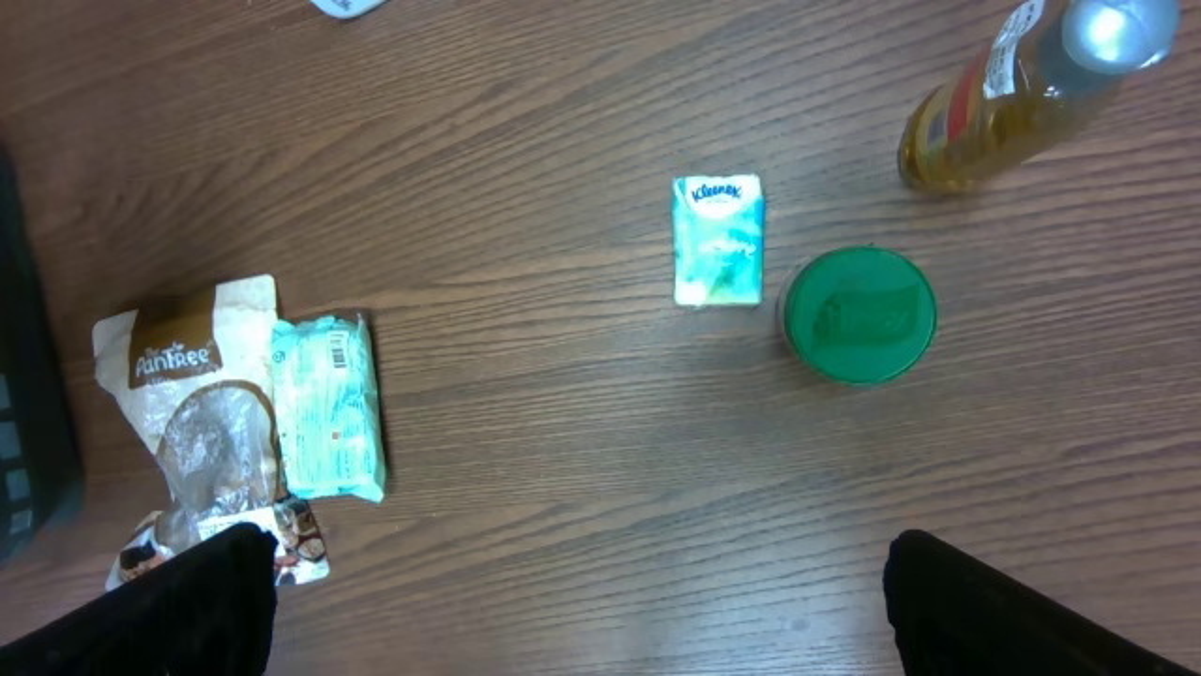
Carrying the green-lidded jar to the bottle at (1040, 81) means a horizontal move to the right in the frame.
Pushing the teal packet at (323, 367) to the bottle moves it, in depth from the camera, closer
toward the teal packet, the camera-relative depth direction for the green-lidded jar: farther
Vertical direction in the photo, the green-lidded jar to the bottle: up.
the on-screen vertical direction for getting the teal packet to the bottle is up
Horizontal move in the image needed to bring the teal packet to the bottle: right.
